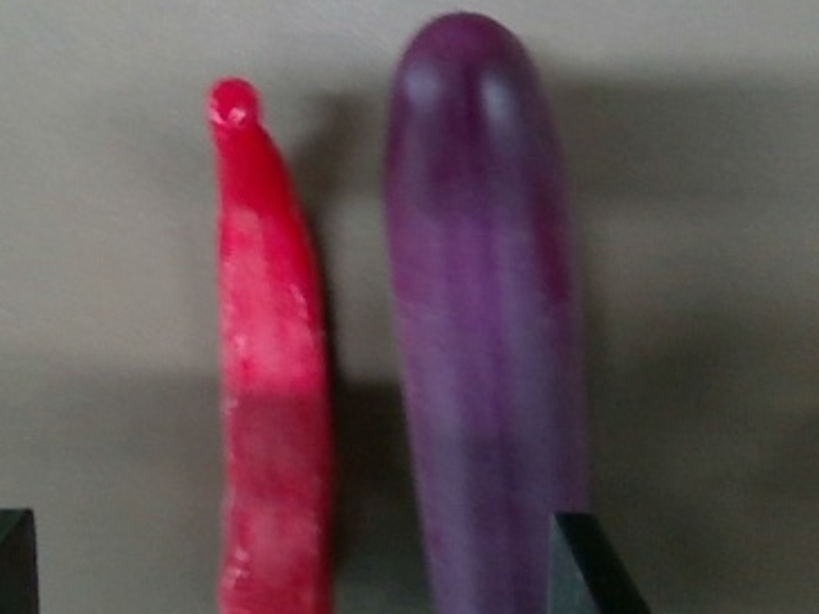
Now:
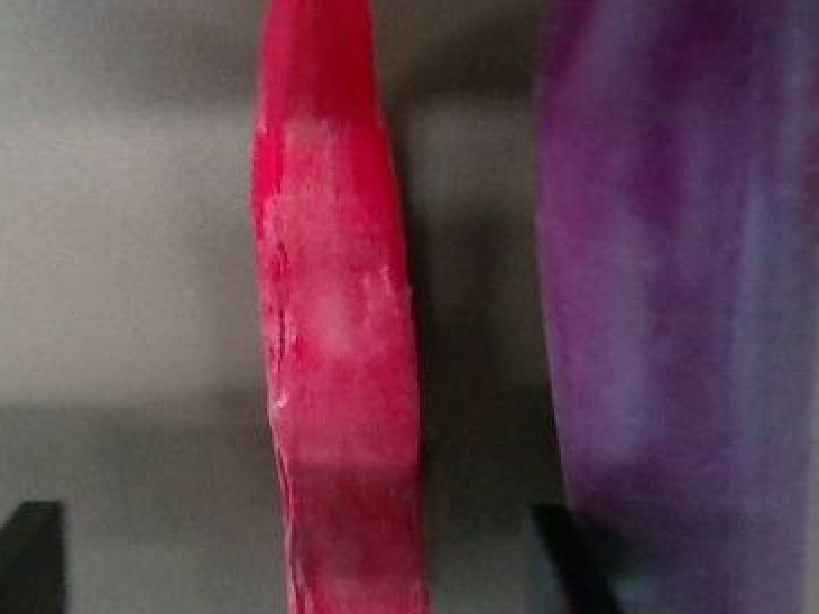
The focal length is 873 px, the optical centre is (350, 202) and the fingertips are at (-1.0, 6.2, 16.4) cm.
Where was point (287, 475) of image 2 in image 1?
[230, 458]
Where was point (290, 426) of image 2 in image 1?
[234, 423]
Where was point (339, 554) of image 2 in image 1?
[260, 518]
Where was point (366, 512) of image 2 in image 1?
[282, 488]
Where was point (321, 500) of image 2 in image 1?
[252, 478]
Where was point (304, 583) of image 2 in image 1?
[234, 536]
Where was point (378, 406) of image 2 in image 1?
[294, 412]
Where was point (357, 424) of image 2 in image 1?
[279, 424]
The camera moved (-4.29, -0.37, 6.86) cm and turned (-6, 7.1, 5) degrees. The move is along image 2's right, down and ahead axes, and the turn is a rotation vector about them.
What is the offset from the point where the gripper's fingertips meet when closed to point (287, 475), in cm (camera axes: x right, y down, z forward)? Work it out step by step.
Match in image 1: (230, 458)
Lens distortion: small
Corrected for the turn = (230, 458) rotated by (6, -7.1, -5) degrees = (141, 380)
Disparity in x = 141 − 287 = -146 px
Pixels from centre = 141 − 350 = -209 px
Depth = (focal length × move right − pixels from centre × move ahead) / disparity = (873 × (-4.29) − (-209) × 6.86) / (-146) = (-3745.17 − (-1433.74)) / (-146) = -2311.43 / (-146) = 15.8 cm
Right of the camera = (x − centre x) × depth / focal length = (287 − 350) × 15.8 / 873 = -1.1 cm
Down from the camera = (y − centre y) × depth / focal length = (475 − 202) × 15.8 / 873 = 4.9 cm
Offset = (right, down, depth) − fingertips = (-1.1, 4.9, 15.8) − (-1.0, 6.2, 16.4) = (-0.1, -1.3, -0.6) cm
If I closed now, would that point be between the fingertips? maybe
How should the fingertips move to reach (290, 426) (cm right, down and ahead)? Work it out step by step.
Match in image 1: (234, 423)
Lens distortion: small
Corrected for the turn = (234, 423) rotated by (6, -7.1, -5) degrees = (141, 346)
Disparity in x = 141 − 290 = -149 px
Pixels from centre = 141 − 350 = -209 px
Depth = (focal length × move right − pixels from centre × move ahead) / disparity = (873 × (-4.29) − (-209) × 6.86) / (-149) = (-3745.17 − (-1433.74)) / (-149) = -2311.43 / (-149) = 15.5 cm
Right of the camera = (x − centre x) × depth / focal length = (290 − 350) × 15.5 / 873 = -1.1 cm
Down from the camera = (y − centre y) × depth / focal length = (426 − 202) × 15.5 / 873 = 4.0 cm
Offset = (right, down, depth) − fingertips = (-1.1, 4.0, 15.5) − (-1.0, 6.2, 16.4) = (-0.1, -2.2, -0.9) cm
If I closed now, would that point be between the fingertips? no
